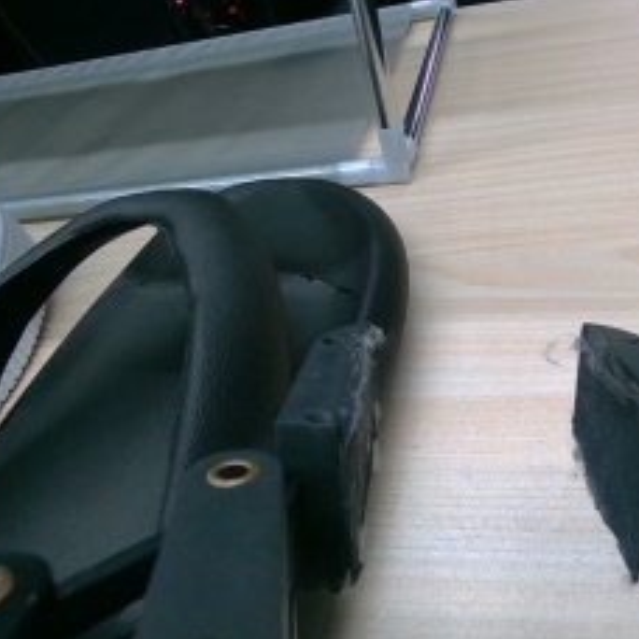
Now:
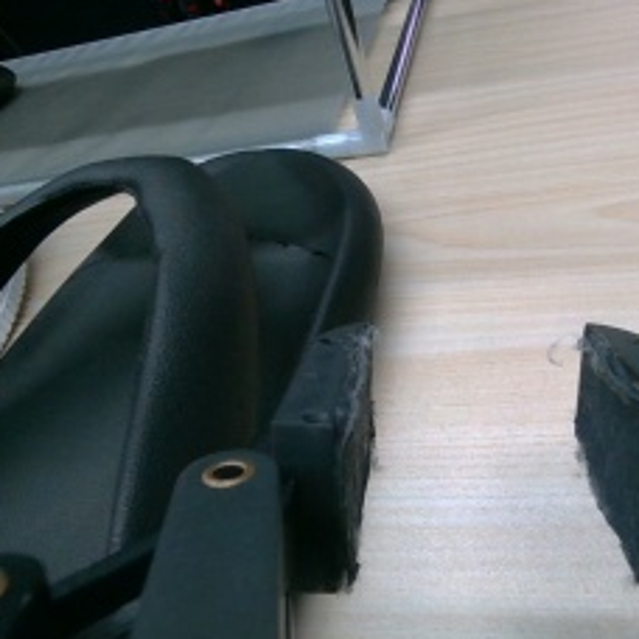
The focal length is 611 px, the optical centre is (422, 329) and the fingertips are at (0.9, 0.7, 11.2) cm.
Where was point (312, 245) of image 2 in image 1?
[337, 280]
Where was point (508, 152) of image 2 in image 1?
[532, 187]
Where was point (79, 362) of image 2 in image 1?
[104, 396]
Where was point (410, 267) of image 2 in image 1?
[436, 304]
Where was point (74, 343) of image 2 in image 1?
[99, 373]
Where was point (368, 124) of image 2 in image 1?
[392, 153]
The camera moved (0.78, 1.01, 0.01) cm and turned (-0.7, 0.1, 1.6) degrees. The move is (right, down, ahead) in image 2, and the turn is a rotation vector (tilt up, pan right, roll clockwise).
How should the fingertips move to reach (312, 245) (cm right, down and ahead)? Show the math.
In image 1: (337, 280)
Lens distortion: small
With the camera's turn undone = (337, 280) rotated by (0.7, -0.1, -1.6) degrees = (334, 275)
Parallax in y = 275 - 245 = 30 px
Pixels from centre = 275 - 329 = -54 px
Depth = (focal length * move down - pixels from centre * move ahead) / parallax = (611 * 1.01 - (-54) * 0.01) / 30 = (617.11 - (-0.54)) / 30 = 617.65 / 30 = 20.6 cm
Right of the camera = (x - centre x) * depth / focal length = (312 - 422) * 20.6 / 611 = -3.7 cm
Down from the camera = (y - centre y) * depth / focal length = (245 - 329) * 20.6 / 611 = -2.8 cm
From the fingertips = (right, down, depth) - fingertips = (-3.7, -2.8, 20.6) - (0.9, 0.7, 11.2) = (-4.6, -3.5, 9.4) cm
Would the fingertips close on that exact spot? no
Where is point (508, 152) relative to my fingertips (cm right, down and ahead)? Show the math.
In image 1: (532, 187)
Lens distortion: small
With the camera's turn undone = (532, 187) rotated by (0.7, -0.1, -1.6) degrees = (527, 176)
Parallax in y = 176 - 152 = 24 px
Pixels from centre = 176 - 329 = -153 px
Depth = (focal length * move down - pixels from centre * move ahead) / parallax = (611 * 1.01 - (-153) * 0.01) / 24 = (617.11 - (-1.53)) / 24 = 618.64 / 24 = 25.8 cm
Right of the camera = (x - centre x) * depth / focal length = (508 - 422) * 25.8 / 611 = 3.6 cm
Down from the camera = (y - centre y) * depth / focal length = (152 - 329) * 25.8 / 611 = -7.5 cm
From the fingertips = (right, down, depth) - fingertips = (3.6, -7.5, 25.8) - (0.9, 0.7, 11.2) = (2.7, -8.2, 14.6) cm
Would the fingertips close on that exact spot? no
